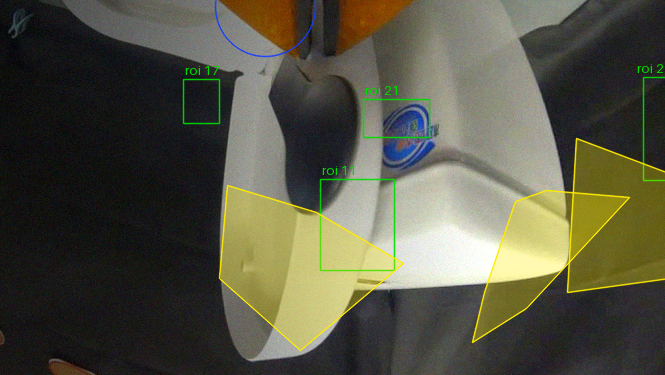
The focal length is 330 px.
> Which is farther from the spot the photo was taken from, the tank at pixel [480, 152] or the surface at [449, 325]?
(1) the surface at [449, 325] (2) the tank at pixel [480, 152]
1
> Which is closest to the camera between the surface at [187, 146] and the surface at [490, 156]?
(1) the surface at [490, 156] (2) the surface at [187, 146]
1
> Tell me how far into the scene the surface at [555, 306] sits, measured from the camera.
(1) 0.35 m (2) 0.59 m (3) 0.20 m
2
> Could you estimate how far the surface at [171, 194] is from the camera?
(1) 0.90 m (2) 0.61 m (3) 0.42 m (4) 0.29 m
1
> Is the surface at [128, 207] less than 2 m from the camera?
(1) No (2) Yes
2
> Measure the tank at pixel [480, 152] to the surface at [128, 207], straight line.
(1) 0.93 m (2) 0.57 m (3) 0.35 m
1
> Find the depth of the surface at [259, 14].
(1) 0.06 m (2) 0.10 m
2
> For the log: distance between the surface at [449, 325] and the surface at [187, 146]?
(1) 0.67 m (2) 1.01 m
2
